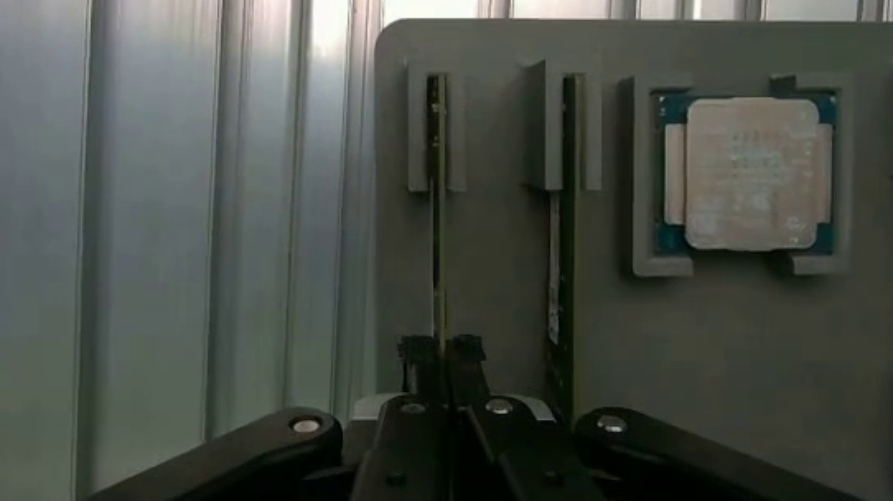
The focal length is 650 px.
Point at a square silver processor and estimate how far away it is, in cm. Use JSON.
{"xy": [748, 159], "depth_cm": 18.2}
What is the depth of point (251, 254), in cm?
20.0
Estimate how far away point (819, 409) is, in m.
0.198
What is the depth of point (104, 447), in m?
0.200
